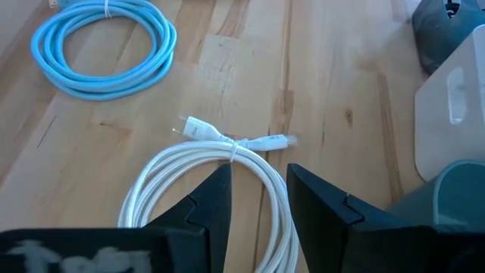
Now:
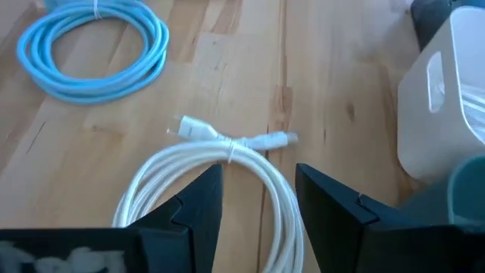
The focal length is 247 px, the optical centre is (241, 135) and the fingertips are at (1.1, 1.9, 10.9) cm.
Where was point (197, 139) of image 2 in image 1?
[201, 139]
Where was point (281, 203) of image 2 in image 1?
[279, 201]
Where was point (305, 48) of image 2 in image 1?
[308, 53]
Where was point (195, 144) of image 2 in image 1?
[198, 143]
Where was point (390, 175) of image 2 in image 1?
[382, 178]
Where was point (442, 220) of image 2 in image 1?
[426, 219]
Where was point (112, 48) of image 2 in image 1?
[121, 46]
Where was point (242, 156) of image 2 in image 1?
[244, 157]
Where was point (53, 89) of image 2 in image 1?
[64, 85]
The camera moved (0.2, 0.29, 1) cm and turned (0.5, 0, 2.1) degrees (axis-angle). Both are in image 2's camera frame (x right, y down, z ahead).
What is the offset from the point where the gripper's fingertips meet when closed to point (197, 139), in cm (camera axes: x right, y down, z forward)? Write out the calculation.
Same point in image 1: (201, 139)
Lens distortion: small
With the camera's turn undone = (201, 139) rotated by (-0.5, 0, -2.1) degrees = (201, 143)
Shift in x = 201 - 197 = 4 px, too small to triangulate
Depth: about 21.3 cm
Right of the camera = (x - centre x) * depth / focal length = (197 - 241) * 21.3 / 247 = -3.8 cm
Down from the camera = (y - centre y) * depth / focal length = (139 - 135) * 21.3 / 247 = 0.3 cm
From the fingertips = (right, down, depth) - fingertips = (-3.8, 0.3, 21.3) - (1.1, 1.9, 10.9) = (-4.9, -1.6, 10.4) cm
Is that point where the fingertips would close? no
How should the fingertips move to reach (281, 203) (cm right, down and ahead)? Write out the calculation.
Same point in image 1: (279, 201)
Lens distortion: small
With the camera's turn undone = (279, 201) rotated by (-0.5, 0, -2.1) degrees = (282, 202)
Shift in x = 282 - 281 = 1 px, too small to triangulate
Depth: about 18.9 cm
Right of the camera = (x - centre x) * depth / focal length = (281 - 241) * 18.9 / 247 = 3.1 cm
Down from the camera = (y - centre y) * depth / focal length = (203 - 135) * 18.9 / 247 = 5.2 cm
From the fingertips = (right, down, depth) - fingertips = (3.1, 5.2, 18.9) - (1.1, 1.9, 10.9) = (2.0, 3.3, 8.0) cm
Is that point where the fingertips would close? no
